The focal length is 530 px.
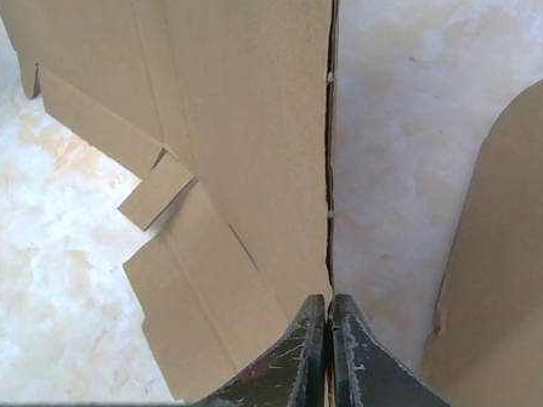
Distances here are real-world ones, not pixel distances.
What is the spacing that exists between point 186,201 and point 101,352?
0.281 ft

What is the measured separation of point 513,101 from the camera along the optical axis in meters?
0.27

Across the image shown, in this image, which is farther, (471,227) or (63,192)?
(63,192)

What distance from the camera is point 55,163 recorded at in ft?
1.13

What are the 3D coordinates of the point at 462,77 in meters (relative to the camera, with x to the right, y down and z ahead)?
(0.109, -0.072, 0.292)

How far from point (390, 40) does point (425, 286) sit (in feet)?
0.53

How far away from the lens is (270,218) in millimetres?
200

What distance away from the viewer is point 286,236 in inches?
7.51

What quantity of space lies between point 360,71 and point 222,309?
16.3 cm

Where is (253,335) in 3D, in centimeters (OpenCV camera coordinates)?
(-0.8, 5.9, 23.4)

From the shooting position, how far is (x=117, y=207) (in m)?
0.31

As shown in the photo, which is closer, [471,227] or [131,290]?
[471,227]

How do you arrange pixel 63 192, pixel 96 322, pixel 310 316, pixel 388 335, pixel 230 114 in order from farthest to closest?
pixel 63 192 → pixel 96 322 → pixel 388 335 → pixel 230 114 → pixel 310 316

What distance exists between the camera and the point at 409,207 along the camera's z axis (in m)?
0.26

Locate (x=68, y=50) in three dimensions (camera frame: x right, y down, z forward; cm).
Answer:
(-11.0, -8.3, 31.1)

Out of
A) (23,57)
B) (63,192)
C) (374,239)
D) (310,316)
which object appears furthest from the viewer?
(23,57)

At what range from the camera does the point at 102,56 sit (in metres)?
0.28

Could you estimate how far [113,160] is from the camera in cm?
33.1

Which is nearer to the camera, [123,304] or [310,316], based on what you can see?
[310,316]

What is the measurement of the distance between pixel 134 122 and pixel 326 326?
210 millimetres

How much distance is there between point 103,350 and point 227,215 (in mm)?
91

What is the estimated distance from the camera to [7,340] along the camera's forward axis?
285mm
